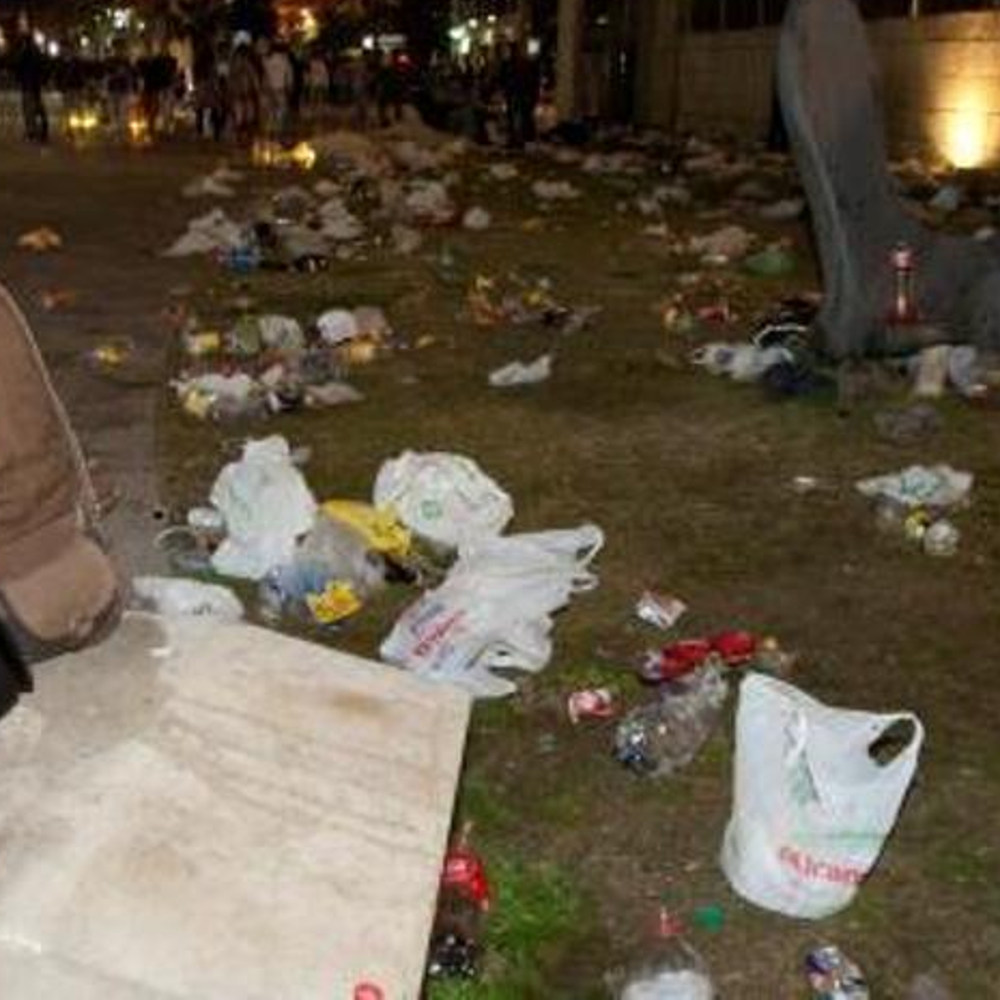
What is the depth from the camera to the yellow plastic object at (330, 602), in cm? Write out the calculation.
Opposite edges: (312, 617), (356, 587)
Physical span across the view ≈ 15.9 cm
Span in the image = √((356 − 312)² + (617 − 587)²) = 53 px
Focal length ≈ 1480 px
Depth = focal length × physical span ÷ span in the image = 1480 × 15.9 ÷ 53 = 444.0 cm
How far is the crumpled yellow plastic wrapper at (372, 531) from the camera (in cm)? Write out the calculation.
Opposite edges: (328, 500), (404, 556)
Physical span across the view ≈ 30.5 cm
Span in the image = √((404 − 328)² + (556 − 500)²) = 94 px
Depth = focal length × physical span ÷ span in the image = 1480 × 30.5 ÷ 94 = 480.2 cm
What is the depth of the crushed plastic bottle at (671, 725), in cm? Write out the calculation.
Opposite edges: (615, 757), (730, 673)
Physical span across the view ≈ 35.5 cm
Span in the image = √((730 − 615)² + (757 − 673)²) = 142 px
Depth = focal length × physical span ÷ span in the image = 1480 × 35.5 ÷ 142 = 370.0 cm
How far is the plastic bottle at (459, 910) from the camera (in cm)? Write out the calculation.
Opposite edges: (470, 823), (447, 979)
Physical span across the view ≈ 31.2 cm
Span in the image = √((470 − 447)² + (979 − 823)²) = 158 px
Depth = focal length × physical span ÷ span in the image = 1480 × 31.2 ÷ 158 = 292.3 cm
